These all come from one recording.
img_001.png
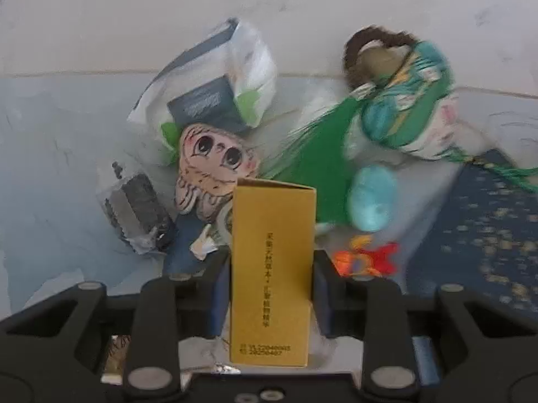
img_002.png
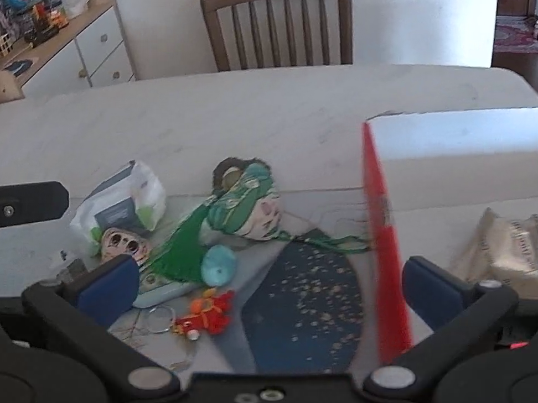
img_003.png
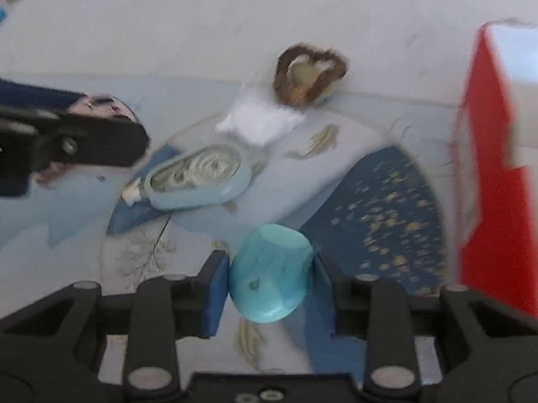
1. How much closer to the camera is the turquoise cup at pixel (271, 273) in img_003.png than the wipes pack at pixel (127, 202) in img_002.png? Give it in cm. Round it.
27 centimetres
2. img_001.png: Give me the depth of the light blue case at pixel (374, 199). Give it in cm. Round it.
about 22 centimetres
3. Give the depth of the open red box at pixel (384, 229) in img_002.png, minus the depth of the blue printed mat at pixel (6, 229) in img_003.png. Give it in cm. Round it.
-4 centimetres
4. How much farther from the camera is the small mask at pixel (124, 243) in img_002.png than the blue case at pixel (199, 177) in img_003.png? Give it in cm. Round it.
7 centimetres
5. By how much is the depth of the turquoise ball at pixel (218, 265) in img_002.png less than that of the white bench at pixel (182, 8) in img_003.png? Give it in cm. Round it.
15 centimetres
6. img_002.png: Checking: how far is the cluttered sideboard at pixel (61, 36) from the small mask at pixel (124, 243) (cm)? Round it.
about 92 centimetres
